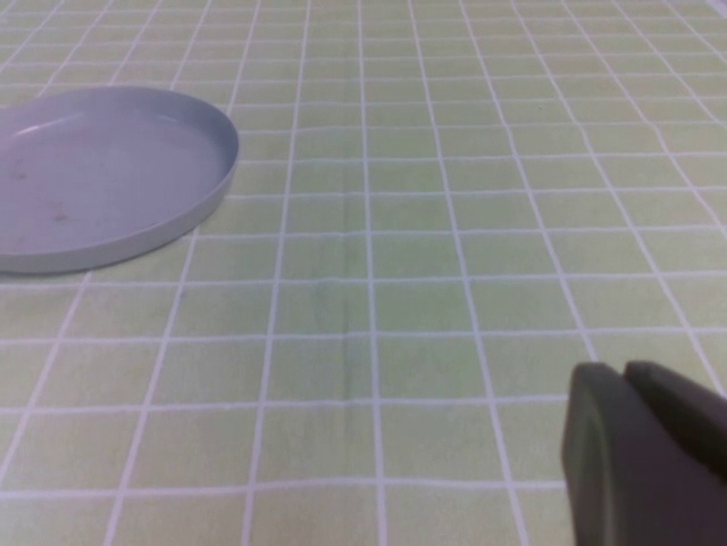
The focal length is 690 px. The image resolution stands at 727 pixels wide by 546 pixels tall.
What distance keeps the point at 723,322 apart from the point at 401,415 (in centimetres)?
17.6

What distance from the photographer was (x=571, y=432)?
120mm

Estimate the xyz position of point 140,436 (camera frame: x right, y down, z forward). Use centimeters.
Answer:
(-9.5, 6.4, 29.9)

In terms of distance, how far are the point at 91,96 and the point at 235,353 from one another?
290 millimetres

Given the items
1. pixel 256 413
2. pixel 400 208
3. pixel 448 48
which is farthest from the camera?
pixel 448 48

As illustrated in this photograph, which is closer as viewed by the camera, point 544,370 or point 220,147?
point 544,370

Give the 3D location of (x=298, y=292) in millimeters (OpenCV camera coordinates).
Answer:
(-34, 3, 371)

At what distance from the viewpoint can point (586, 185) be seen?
0.451m

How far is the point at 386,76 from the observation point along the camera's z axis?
58.1 cm

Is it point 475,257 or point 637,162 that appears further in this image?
point 637,162

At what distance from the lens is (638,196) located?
17.37 inches

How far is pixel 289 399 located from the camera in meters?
0.314

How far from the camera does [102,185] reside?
448 millimetres

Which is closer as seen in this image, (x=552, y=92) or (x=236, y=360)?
(x=236, y=360)

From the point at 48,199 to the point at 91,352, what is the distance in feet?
0.480

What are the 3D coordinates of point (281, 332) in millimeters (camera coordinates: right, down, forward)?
(-41, 23, 348)

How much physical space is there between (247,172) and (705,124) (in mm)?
338

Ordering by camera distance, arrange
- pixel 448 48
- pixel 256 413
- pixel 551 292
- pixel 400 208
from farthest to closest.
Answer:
pixel 448 48 → pixel 400 208 → pixel 551 292 → pixel 256 413

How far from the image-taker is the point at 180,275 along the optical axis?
382 millimetres

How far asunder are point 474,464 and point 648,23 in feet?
1.832

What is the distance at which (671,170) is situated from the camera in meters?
0.465

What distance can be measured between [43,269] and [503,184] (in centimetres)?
28.1

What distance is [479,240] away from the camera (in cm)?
40.6
